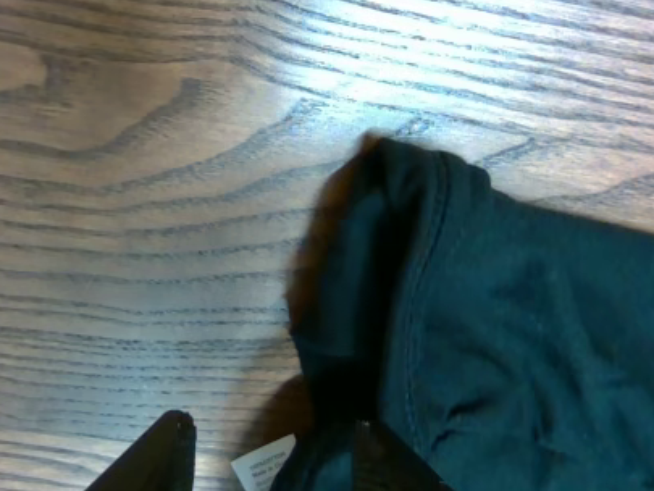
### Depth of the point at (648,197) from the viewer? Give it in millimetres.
163 millimetres

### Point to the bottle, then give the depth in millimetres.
I'd need a view that shows the bottle, and this one doesn't.

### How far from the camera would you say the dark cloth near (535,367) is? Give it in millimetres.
172 millimetres

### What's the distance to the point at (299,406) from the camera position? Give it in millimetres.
175 millimetres

